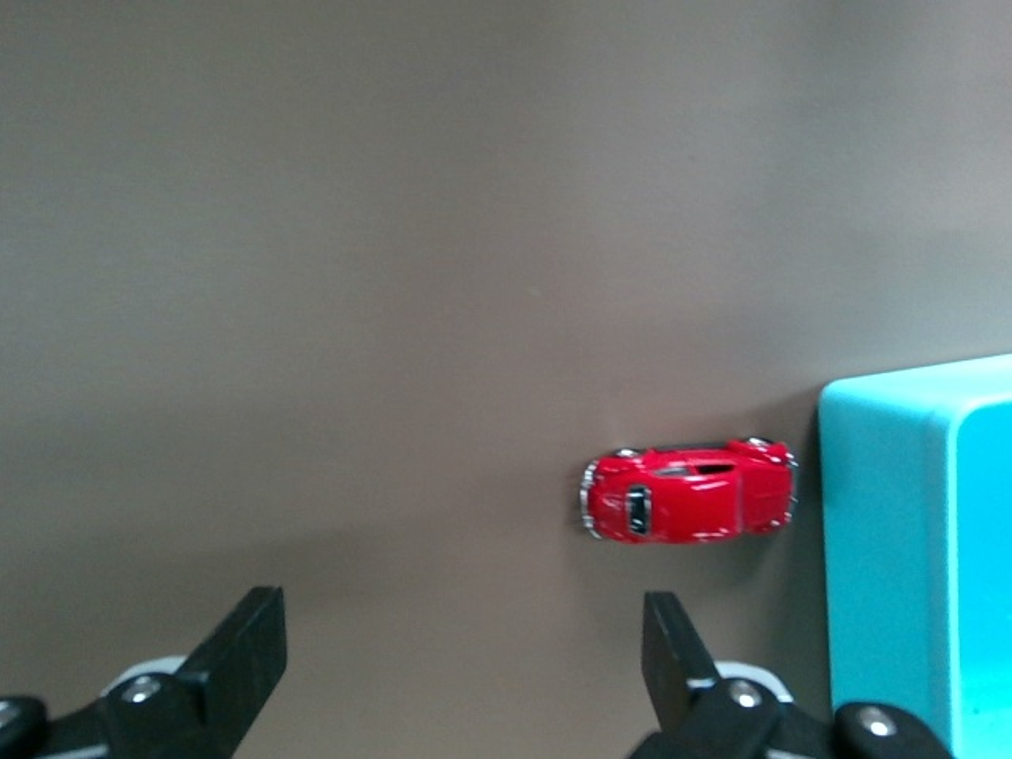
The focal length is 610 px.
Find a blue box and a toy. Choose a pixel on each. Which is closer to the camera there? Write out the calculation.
Blue box: at (914, 438), depth ≈ 19.0 cm
Toy: at (680, 494), depth ≈ 22.2 cm
Comparison: 19.0 < 22.2
Closer to the camera: blue box
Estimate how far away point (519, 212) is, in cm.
24.1
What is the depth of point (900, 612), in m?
0.21
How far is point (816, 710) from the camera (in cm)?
27.3
